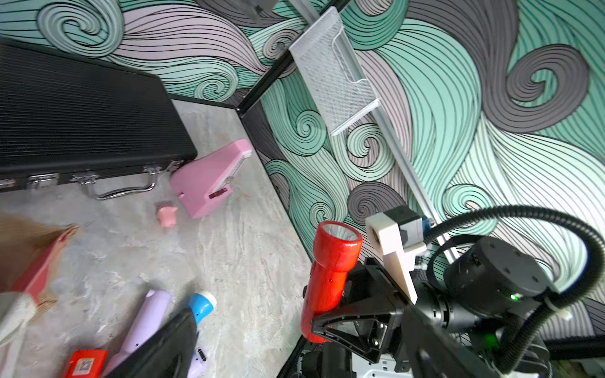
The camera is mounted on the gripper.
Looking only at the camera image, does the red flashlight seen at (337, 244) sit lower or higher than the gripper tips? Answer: Higher
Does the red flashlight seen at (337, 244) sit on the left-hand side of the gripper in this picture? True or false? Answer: False
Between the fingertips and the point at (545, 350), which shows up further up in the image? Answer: The fingertips
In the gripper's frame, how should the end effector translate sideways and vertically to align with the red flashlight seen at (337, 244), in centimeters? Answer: Right: 4 centimeters / down: 4 centimeters
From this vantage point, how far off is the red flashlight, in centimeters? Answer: 20 centimeters
